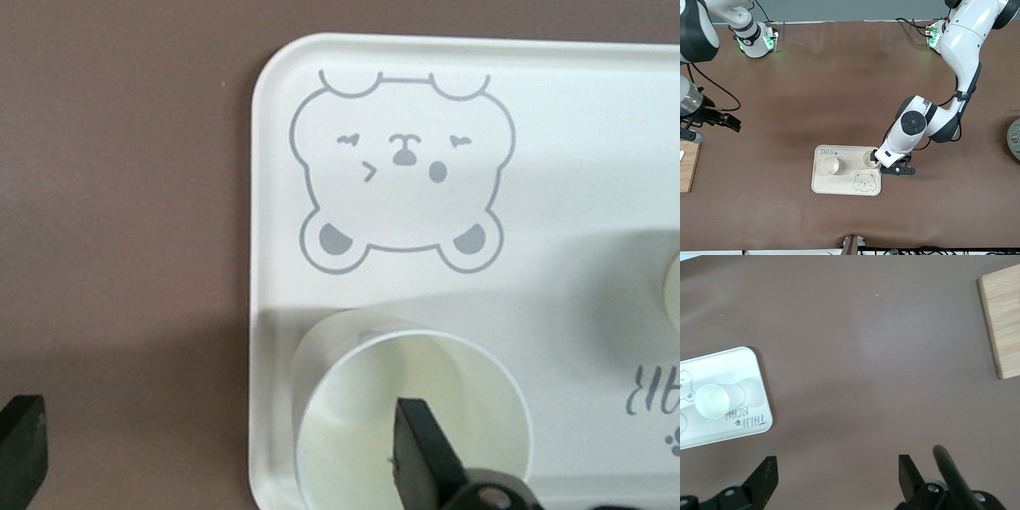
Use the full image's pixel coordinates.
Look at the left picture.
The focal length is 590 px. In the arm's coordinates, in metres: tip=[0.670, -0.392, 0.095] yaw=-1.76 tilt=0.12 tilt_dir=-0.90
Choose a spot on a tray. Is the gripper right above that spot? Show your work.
Tray: at (588, 109)
Spot straight below the gripper: (216, 348)
Offset right in the image ~ 0.175 m
Offset up in the image ~ 0.105 m
Image right, in the arm's axes = (cos(yaw), sin(yaw)) = (cos(-1.76), sin(-1.76)) = (-0.188, -0.982)
Image up, in the arm's axes = (-sin(yaw), cos(yaw)) = (0.982, -0.188)
Move = offset right * image right + offset up * image up = 0.175 * (-0.188, -0.982) + 0.105 * (0.982, -0.188) = (0.070, -0.192) m
New position = tip + move = (0.670, -0.392) + (0.070, -0.192) = (0.740, -0.584) m
Length of the move = sqrt(0.070**2 + (-0.192)**2) = 0.204 m
Lined up (within 0.02 m)? 0.204 >= 0.02, so no
